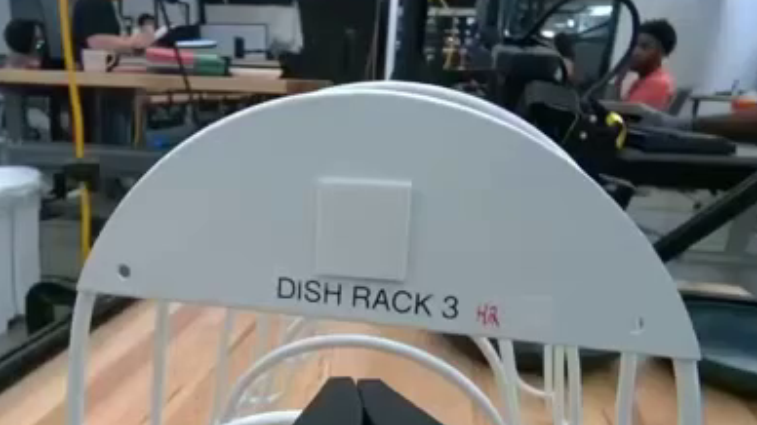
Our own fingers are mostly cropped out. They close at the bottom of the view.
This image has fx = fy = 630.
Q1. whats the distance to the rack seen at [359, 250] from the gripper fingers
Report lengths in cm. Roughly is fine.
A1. Right now, the rack seen at [359, 250] is 4cm from the gripper tips.

